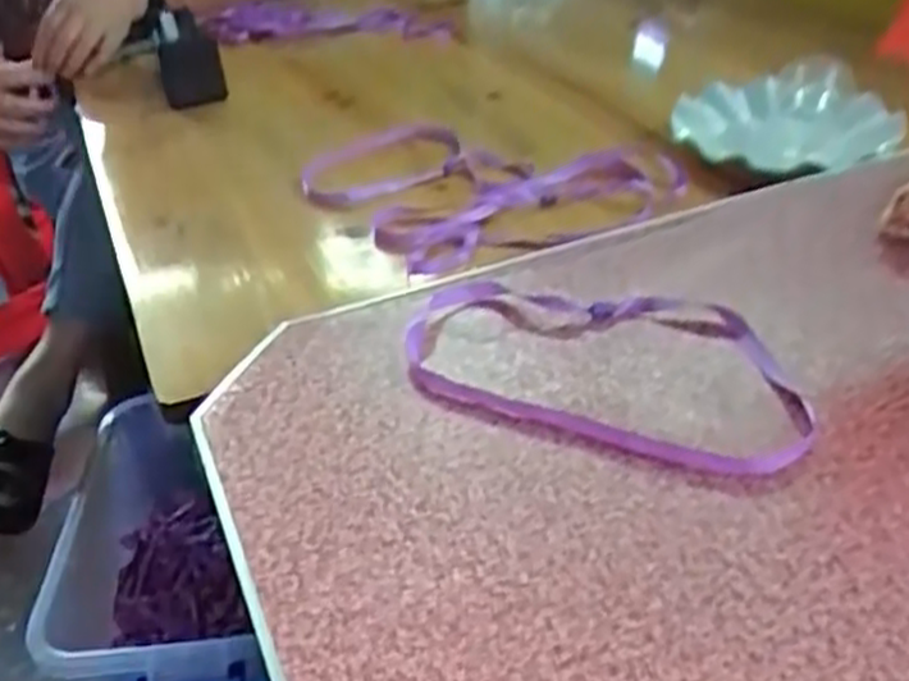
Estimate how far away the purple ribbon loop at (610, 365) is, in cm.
50.1
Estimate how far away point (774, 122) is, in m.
0.711
